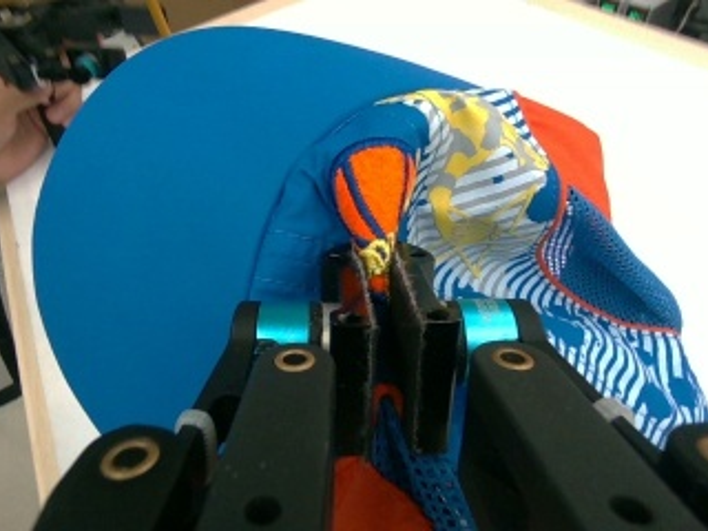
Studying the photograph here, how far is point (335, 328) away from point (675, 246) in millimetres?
268

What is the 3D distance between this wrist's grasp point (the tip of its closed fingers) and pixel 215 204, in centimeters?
5.6

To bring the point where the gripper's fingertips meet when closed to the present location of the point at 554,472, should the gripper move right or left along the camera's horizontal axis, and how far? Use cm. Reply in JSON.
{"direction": "right", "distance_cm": 1.9}

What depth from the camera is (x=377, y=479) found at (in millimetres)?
94

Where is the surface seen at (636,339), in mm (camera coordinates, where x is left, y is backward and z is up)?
(-98, -173, -26)

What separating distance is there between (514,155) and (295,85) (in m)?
0.068

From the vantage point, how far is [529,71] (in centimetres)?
40.9

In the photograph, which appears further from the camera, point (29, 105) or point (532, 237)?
point (29, 105)

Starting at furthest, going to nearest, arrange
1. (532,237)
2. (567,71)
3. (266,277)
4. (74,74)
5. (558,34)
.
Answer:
(558,34), (567,71), (74,74), (532,237), (266,277)

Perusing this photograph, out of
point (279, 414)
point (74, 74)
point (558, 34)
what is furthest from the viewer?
point (558, 34)

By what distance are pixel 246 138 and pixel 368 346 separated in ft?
0.273

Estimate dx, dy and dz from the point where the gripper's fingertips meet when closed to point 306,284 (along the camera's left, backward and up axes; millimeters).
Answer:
(14, -12, 2)

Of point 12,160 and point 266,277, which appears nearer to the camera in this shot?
point 266,277

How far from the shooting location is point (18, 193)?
375mm

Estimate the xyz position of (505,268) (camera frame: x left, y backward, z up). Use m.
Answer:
(-0.051, -0.168, -0.001)

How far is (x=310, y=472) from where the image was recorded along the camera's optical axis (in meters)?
0.051

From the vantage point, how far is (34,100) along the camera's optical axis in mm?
349

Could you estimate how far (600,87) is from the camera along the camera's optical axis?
38.5 cm

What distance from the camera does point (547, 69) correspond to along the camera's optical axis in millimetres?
408

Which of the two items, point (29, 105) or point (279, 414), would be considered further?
point (29, 105)

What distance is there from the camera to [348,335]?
8.4 centimetres

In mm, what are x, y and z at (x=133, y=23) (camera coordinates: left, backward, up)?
(175, -370, 193)

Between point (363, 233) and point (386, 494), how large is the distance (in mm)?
56

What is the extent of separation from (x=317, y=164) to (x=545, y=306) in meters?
0.099

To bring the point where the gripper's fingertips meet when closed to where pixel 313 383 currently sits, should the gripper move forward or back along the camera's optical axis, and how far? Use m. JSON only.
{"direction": "back", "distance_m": 0.047}

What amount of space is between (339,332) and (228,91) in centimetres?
9.4

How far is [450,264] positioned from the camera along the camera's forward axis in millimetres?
160
